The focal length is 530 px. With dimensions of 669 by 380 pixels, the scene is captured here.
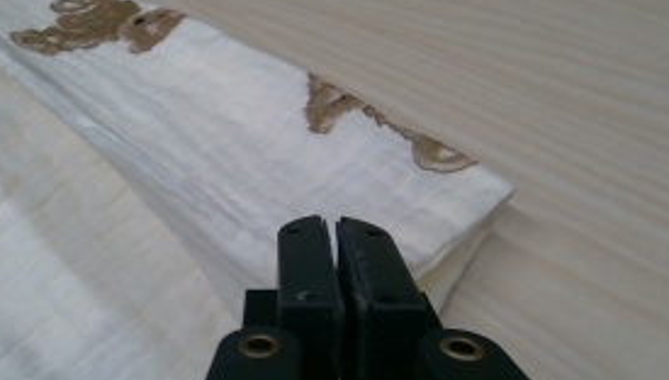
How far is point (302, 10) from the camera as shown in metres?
0.28

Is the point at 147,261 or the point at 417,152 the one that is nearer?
the point at 147,261

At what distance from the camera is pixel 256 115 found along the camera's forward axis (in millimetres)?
226

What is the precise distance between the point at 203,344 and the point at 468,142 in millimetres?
129

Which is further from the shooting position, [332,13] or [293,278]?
[332,13]

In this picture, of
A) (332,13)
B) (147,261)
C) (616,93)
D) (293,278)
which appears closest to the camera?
(293,278)

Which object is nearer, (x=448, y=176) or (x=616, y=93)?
(x=448, y=176)

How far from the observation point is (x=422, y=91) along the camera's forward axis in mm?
239

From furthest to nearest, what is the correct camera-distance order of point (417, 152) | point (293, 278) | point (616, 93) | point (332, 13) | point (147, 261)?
point (332, 13), point (616, 93), point (417, 152), point (147, 261), point (293, 278)

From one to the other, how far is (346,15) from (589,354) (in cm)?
19.3

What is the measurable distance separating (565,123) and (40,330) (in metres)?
0.21

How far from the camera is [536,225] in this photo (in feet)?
0.63

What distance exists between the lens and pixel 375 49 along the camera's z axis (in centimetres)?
25.8

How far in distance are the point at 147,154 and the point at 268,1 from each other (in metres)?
0.12

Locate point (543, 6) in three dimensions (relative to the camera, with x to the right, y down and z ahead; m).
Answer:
(0.102, -0.091, 0.280)

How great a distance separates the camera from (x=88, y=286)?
0.17 meters

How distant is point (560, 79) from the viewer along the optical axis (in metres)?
0.24

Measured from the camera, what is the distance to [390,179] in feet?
0.63

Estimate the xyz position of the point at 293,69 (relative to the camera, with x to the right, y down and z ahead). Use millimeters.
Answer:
(-20, -55, 245)

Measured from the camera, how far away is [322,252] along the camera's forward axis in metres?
0.09

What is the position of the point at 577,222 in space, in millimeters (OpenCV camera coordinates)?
(83, 12, 192)

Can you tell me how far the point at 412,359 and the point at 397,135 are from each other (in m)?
0.15

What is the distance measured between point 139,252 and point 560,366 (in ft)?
0.46
